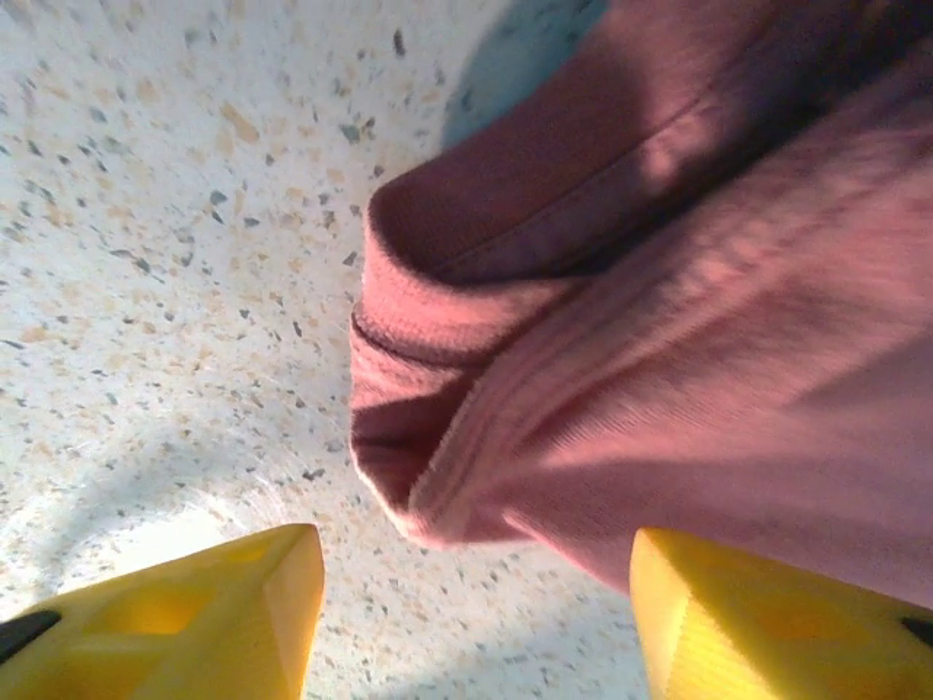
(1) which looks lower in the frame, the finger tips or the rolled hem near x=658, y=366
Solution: The finger tips
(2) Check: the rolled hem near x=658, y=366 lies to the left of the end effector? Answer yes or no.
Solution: No
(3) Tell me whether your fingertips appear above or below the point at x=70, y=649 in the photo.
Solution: Above
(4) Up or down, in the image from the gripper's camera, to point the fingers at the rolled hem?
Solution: up
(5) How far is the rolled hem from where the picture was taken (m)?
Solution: 0.087
